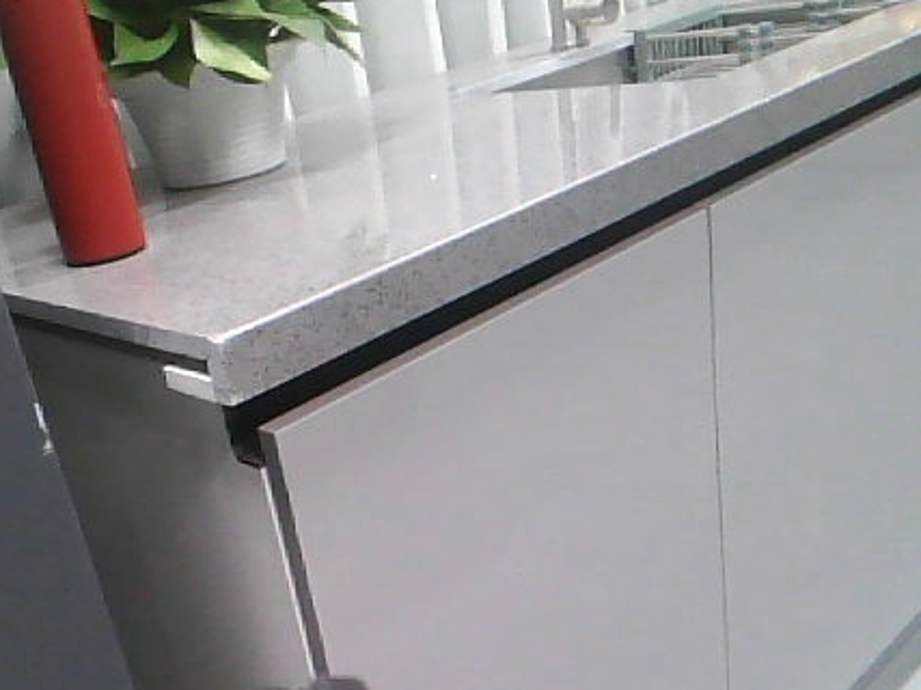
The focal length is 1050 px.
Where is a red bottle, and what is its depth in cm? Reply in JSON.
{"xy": [70, 108], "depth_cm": 80.1}
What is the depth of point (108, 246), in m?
0.86
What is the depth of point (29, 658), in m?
0.51
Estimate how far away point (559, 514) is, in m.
0.87
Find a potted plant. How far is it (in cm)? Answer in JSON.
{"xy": [201, 63], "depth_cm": 100.1}
